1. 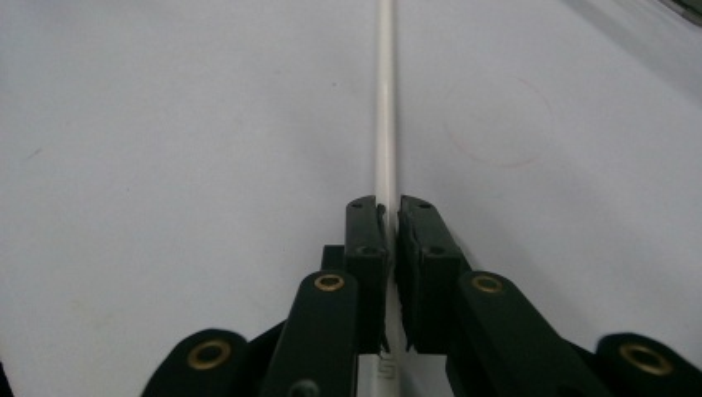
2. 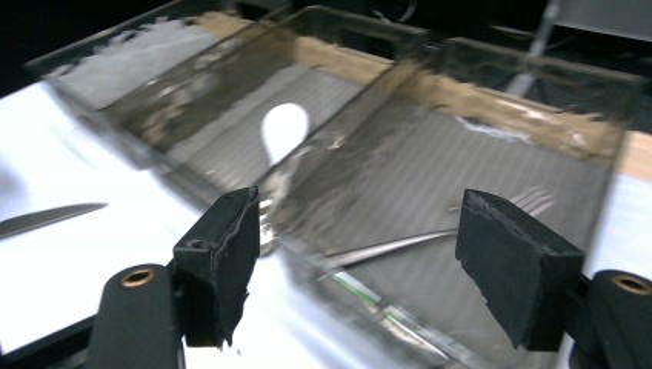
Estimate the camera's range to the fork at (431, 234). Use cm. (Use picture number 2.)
Approximately 26.1 centimetres.
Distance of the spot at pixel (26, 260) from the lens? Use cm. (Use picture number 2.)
The spot at pixel (26, 260) sits about 28.4 centimetres away.
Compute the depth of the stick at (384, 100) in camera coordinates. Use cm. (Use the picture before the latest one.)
13.0 centimetres.
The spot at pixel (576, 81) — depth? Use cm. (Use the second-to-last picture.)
13.1 centimetres.
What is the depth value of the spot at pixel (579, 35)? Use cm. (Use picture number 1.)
That's 13.8 centimetres.
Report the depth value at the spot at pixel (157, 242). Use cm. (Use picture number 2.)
28.3 centimetres from the camera.
